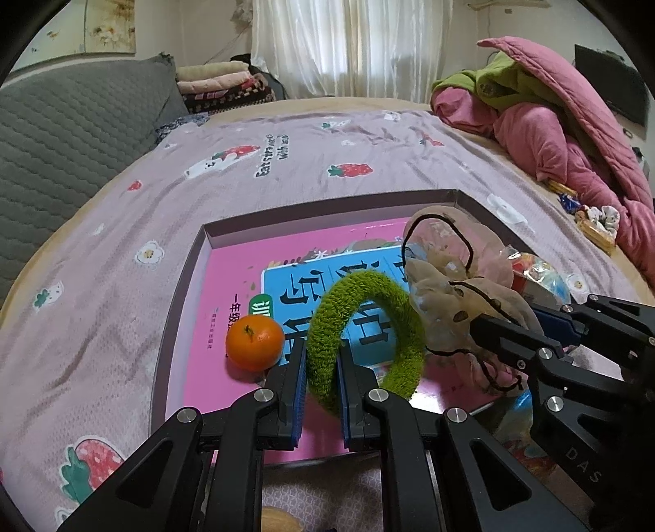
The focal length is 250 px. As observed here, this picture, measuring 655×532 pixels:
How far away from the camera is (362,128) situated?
21.51 inches

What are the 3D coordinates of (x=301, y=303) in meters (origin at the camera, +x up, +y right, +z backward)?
(-0.017, -0.017, -0.192)

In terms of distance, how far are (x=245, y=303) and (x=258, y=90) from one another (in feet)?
6.01

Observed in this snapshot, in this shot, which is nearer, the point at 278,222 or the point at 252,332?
the point at 252,332

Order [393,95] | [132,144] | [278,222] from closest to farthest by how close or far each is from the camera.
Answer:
[278,222], [132,144], [393,95]

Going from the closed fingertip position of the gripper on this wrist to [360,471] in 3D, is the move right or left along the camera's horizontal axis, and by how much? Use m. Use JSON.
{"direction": "right", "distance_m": 0.020}

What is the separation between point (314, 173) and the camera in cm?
37.4

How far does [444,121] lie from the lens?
2.311 feet

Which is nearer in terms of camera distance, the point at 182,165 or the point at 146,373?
the point at 146,373

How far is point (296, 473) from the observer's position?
4.19 inches

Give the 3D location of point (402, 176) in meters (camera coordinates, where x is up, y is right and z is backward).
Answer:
(0.163, 0.124, -0.362)

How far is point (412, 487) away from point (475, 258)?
0.386 feet

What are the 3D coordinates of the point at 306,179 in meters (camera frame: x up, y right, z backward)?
(0.151, -0.025, -0.359)

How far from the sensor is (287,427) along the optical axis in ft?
0.23

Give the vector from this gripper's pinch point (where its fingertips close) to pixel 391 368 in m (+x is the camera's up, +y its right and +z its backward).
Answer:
(-0.015, 0.038, -0.002)

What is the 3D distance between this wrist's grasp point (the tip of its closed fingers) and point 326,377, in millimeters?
25

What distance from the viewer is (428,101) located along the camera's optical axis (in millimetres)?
2169

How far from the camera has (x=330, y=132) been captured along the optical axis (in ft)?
1.75

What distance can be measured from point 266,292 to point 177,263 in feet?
0.38

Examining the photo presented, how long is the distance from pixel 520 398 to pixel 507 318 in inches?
1.74

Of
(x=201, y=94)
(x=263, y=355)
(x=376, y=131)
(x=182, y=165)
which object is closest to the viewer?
(x=263, y=355)

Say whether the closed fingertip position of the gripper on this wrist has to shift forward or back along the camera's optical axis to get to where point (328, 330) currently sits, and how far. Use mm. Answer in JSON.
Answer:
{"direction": "back", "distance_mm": 23}

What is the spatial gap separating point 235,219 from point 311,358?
0.626ft

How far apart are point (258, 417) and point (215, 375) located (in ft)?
0.31

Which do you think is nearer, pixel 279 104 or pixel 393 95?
pixel 279 104

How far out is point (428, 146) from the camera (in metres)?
0.47

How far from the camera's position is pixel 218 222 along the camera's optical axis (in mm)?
244
